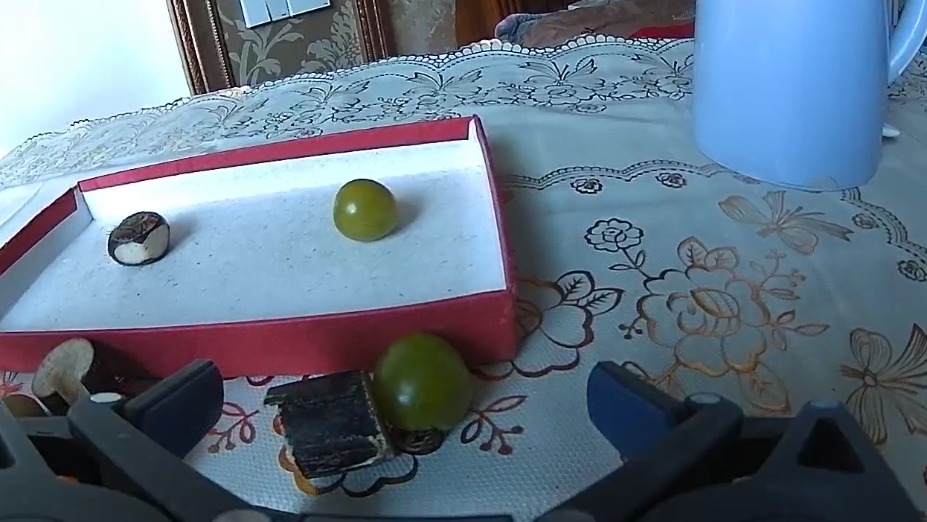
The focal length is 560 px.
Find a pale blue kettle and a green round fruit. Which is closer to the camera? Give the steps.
Pale blue kettle: pixel (799, 55), depth: about 25.0 cm
Green round fruit: pixel (365, 206), depth: about 28.3 cm
Compare the depths: 25.0 < 28.3
Closer to the camera: pale blue kettle
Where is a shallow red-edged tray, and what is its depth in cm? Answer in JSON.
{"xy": [257, 287], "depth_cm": 27.9}
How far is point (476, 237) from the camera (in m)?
0.285
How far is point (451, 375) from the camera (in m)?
0.174
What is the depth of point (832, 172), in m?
0.266
